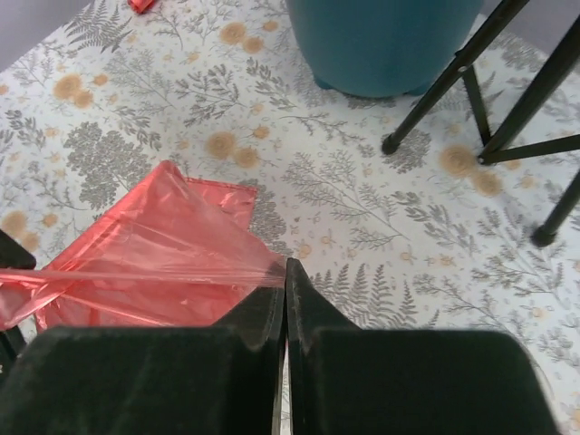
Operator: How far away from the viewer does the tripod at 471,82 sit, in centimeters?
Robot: 29.8 cm.
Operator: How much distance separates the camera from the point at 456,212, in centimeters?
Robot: 39.0 cm.
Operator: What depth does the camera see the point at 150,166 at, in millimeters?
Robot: 469 mm.
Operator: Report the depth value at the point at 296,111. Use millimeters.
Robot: 459 mm.
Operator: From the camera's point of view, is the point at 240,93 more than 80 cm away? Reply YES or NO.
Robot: NO.
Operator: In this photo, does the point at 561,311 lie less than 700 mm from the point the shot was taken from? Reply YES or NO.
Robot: YES.
